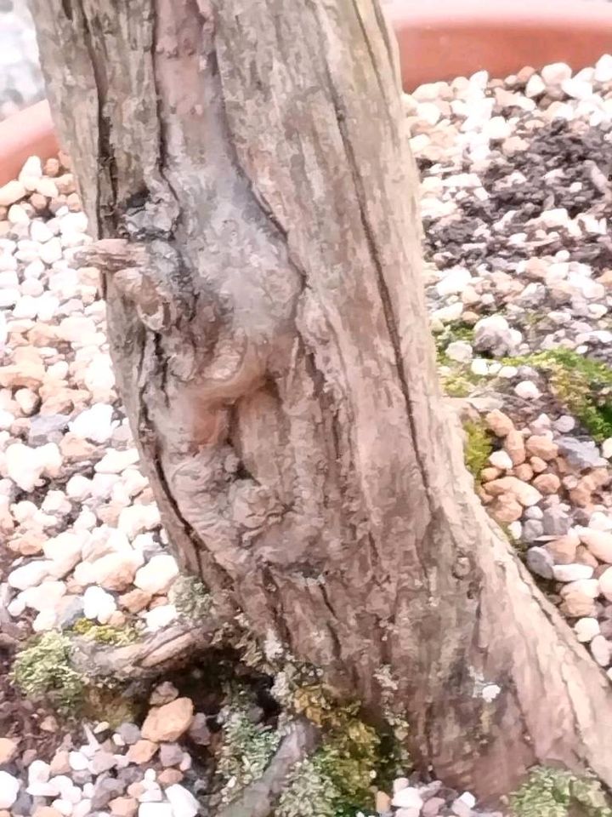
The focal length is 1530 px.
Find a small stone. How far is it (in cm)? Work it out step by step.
Pixel: (515, 490)
Endpoints: (487, 482), (541, 498)
Size in the image = sqrt((541 - 487)^2 + (498 - 482)^2) = 56 px
Physical size ≈ 1.1 cm
Distance from the camera = focal length * physical size / size in the image = 1530 * 1.1 / 56 = 30.1 cm
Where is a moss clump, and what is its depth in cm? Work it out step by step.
Pixel: (243, 750)
Endpoints: (229, 802), (246, 700)
Size in the image = sqrt((246 - 229)^2 + (802 - 700)^2) = 103 px
Physical size ≈ 1.8 cm
Distance from the camera = focal length * physical size / size in the image = 1530 * 1.8 / 103 = 26.7 cm
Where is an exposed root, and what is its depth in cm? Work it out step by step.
Pixel: (146, 652)
Endpoints: (75, 667), (223, 630)
Size in the image = sqrt((223 - 75)^2 + (667 - 630)^2) = 153 px
Physical size ≈ 2.8 cm
Distance from the camera = focal length * physical size / size in the image = 1530 * 2.8 / 153 = 28.0 cm
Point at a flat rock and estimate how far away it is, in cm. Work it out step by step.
Pixel: (168, 721)
Endpoints: (143, 736), (192, 705)
Size in the image = sqrt((192 - 143)^2 + (736 - 705)^2) = 58 px
Physical size ≈ 1.1 cm
Distance from the camera = focal length * physical size / size in the image = 1530 * 1.1 / 58 = 29.0 cm
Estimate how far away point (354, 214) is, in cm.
20.5
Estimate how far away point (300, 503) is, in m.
0.230
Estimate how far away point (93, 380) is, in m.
0.350
